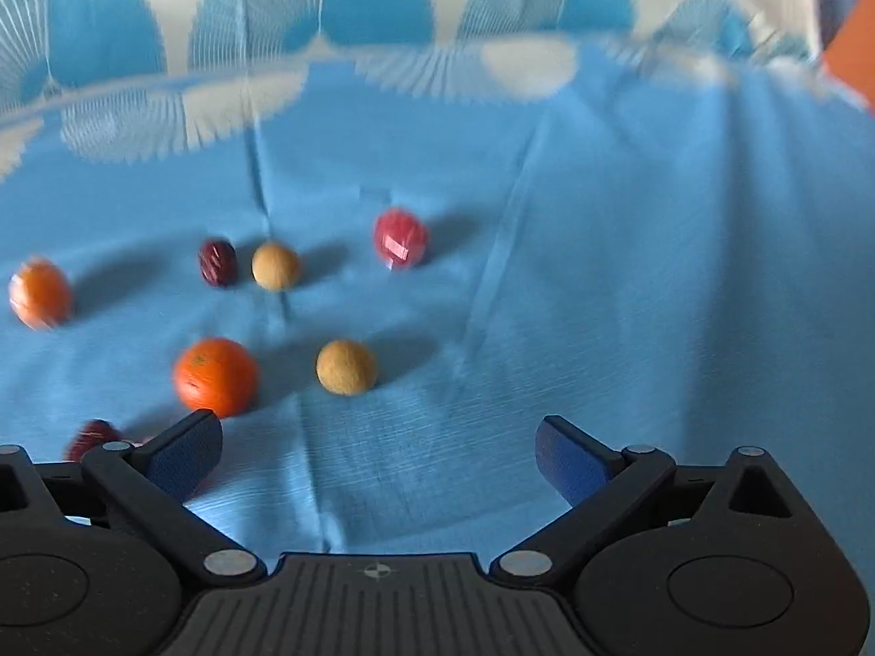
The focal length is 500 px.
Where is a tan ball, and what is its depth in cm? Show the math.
Location: (346, 365)
Opposite edges: (314, 368), (377, 368)
Size in pixels = 377 − 314 = 63 px
Physical size ≈ 2.7 cm
Depth = focal length × physical size / size in pixels = 500 × 2.7 / 63 = 21.4 cm
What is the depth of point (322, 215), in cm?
30.9
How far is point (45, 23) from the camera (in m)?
0.378
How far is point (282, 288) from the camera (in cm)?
26.5
